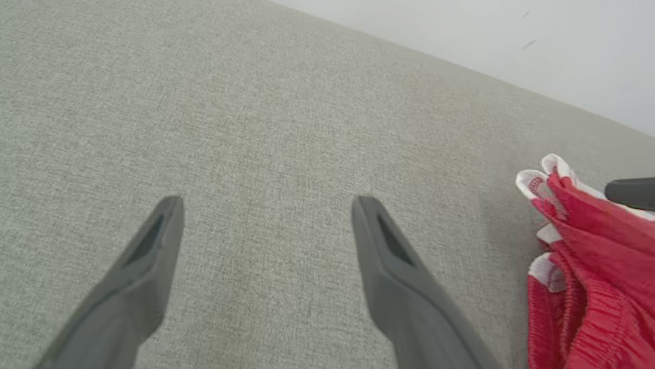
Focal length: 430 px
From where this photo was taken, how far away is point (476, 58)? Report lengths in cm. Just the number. 64.6
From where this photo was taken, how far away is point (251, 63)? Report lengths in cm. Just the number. 30.8
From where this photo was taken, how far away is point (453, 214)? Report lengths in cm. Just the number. 27.4
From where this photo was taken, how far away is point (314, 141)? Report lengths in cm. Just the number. 27.2
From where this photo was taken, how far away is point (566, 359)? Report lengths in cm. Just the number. 20.9
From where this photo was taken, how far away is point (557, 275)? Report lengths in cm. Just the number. 25.4
